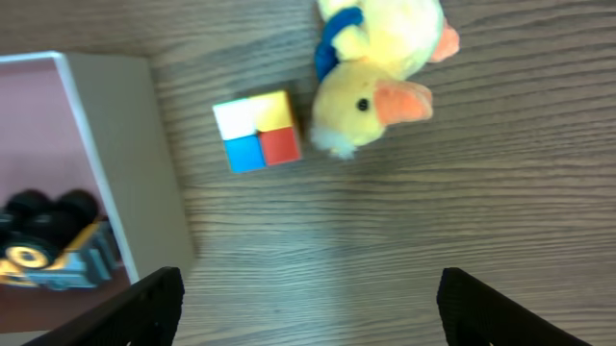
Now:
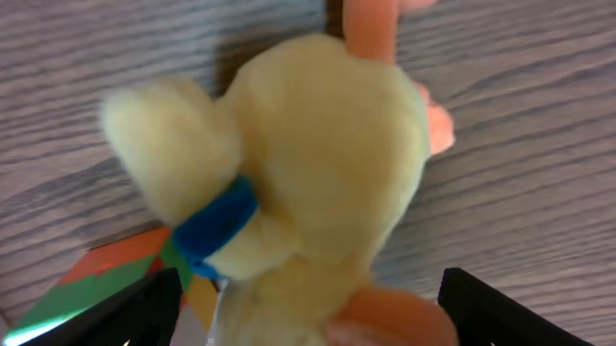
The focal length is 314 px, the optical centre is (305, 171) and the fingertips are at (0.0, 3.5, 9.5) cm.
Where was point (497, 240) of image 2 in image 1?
[483, 130]
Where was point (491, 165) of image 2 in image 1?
[482, 75]
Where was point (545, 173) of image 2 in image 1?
[515, 85]
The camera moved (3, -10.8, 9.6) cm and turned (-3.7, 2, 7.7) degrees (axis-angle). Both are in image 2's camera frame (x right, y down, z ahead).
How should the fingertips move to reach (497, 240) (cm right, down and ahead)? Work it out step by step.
Same point in image 1: (483, 130)
Lens distortion: small
With the camera's turn undone = (483, 130) rotated by (3.7, -2, -7.7) degrees = (463, 87)
Parallax in y = 87 - 240 = -153 px
Pixels from centre = 87 - 171 = -84 px
Depth = (focal length * move down - pixels from centre * move ahead) / parallax = (314 * (-10.8) - (-84) * 9.6) / (-153) = (-3391.2 - (-806.4)) / (-153) = -2584.8 / (-153) = 16.9 cm
Right of the camera ~ 10.5 cm
Down from the camera ~ 3.8 cm
From the fingertips = (right, down, depth) - fingertips = (10.5, 3.8, 16.9) - (0.0, 3.5, 9.5) = (10.5, 0.3, 7.4) cm
Would the fingertips close on that exact spot? no
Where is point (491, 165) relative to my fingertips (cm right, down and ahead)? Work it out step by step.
Same point in image 1: (482, 75)
Lens distortion: small
With the camera's turn undone = (482, 75) rotated by (3.7, -2, -7.7) degrees = (456, 32)
Parallax in y = 32 - 165 = -133 px
Pixels from centre = 32 - 171 = -139 px
Depth = (focal length * move down - pixels from centre * move ahead) / parallax = (314 * (-10.8) - (-139) * 9.6) / (-133) = (-3391.2 - (-1334.4)) / (-133) = -2056.8 / (-133) = 15.5 cm
Right of the camera = (x - centre x) * depth / focal length = (491 - 305) * 15.5 / 314 = 9.2 cm
Down from the camera = (y - centre y) * depth / focal length = (165 - 171) * 15.5 / 314 = -0.3 cm
From the fingertips = (right, down, depth) - fingertips = (9.2, -0.3, 15.5) - (0.0, 3.5, 9.5) = (9.2, -3.8, 6.0) cm
Would the fingertips close on that exact spot? no
